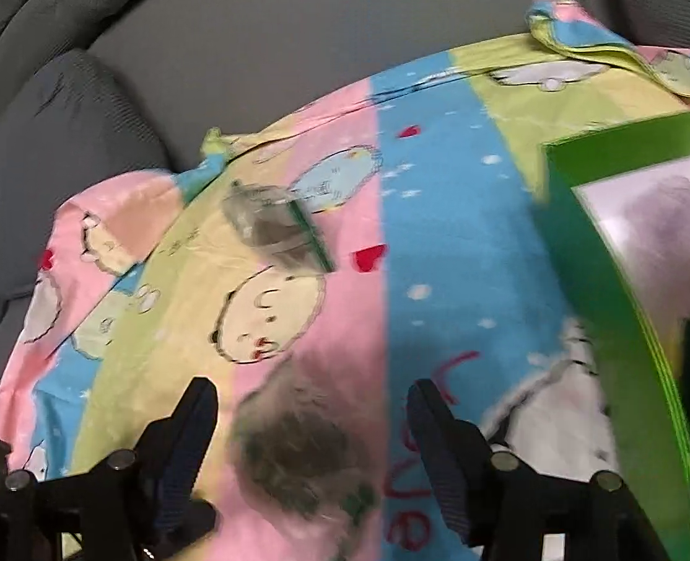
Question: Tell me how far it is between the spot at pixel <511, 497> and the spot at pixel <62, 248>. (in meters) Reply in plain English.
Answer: 0.590 m

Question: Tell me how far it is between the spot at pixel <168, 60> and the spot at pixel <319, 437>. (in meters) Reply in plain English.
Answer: 0.607 m

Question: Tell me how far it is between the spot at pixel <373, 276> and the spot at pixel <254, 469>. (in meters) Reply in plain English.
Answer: 0.156 m

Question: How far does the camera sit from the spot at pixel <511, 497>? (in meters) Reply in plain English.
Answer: Roughly 0.064 m.

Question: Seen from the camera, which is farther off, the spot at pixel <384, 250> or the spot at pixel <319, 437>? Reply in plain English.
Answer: Probably the spot at pixel <384, 250>.

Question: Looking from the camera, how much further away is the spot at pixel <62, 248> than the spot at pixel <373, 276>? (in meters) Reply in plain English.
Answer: By about 0.169 m.

